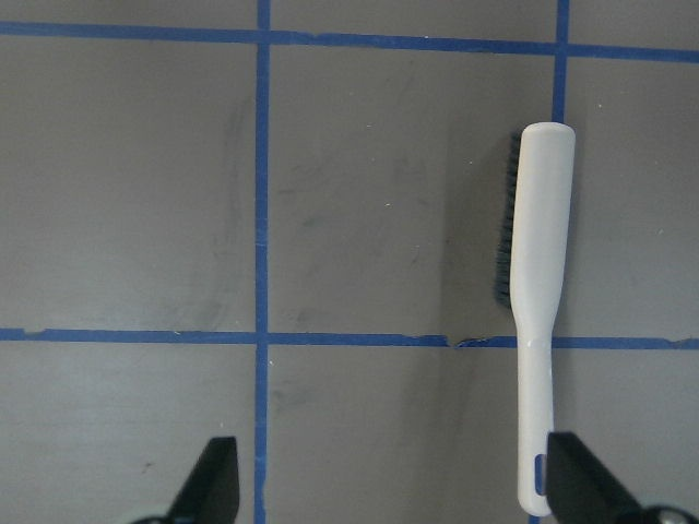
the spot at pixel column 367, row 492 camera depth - 431 millimeters
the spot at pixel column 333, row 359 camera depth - 417 millimeters
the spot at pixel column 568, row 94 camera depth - 402 millimeters
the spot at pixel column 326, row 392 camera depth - 420 millimeters
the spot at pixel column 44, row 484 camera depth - 419 millimeters
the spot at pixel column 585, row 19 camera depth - 396 millimeters
